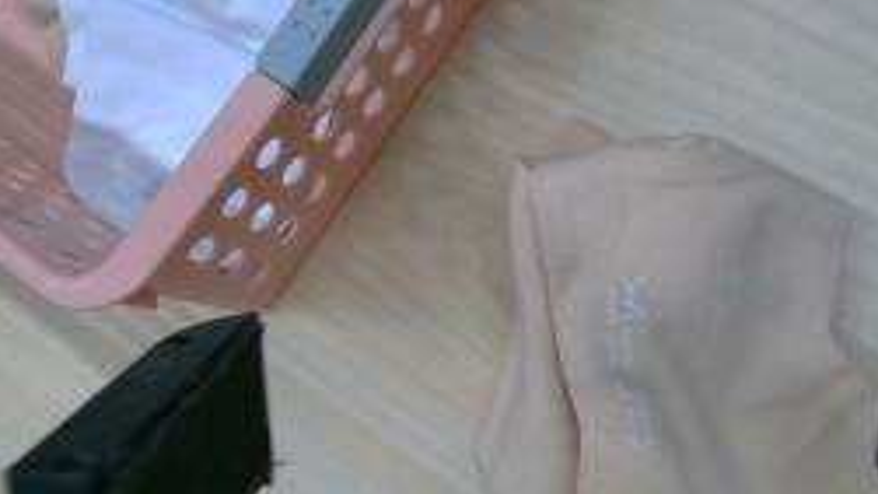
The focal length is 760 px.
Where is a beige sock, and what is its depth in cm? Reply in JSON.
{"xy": [715, 446], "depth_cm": 21.3}
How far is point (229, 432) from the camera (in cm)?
8.3
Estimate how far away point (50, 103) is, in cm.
26.7
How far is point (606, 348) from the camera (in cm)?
22.2
